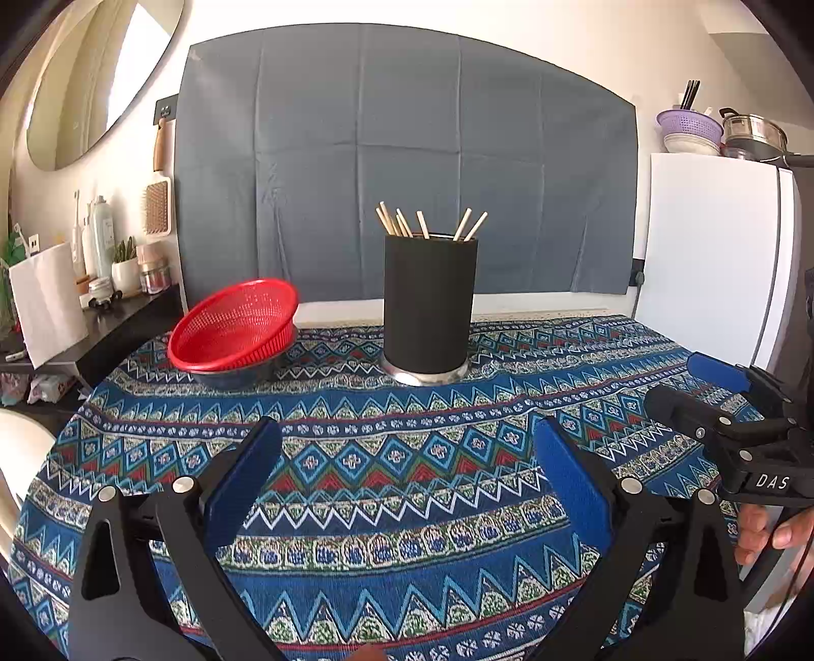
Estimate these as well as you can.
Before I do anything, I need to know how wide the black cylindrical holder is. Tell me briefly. Probably around 10.0cm.
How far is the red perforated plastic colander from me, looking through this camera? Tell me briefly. Approximately 41.0cm.
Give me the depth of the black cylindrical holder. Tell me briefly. Somewhere near 32.1cm.
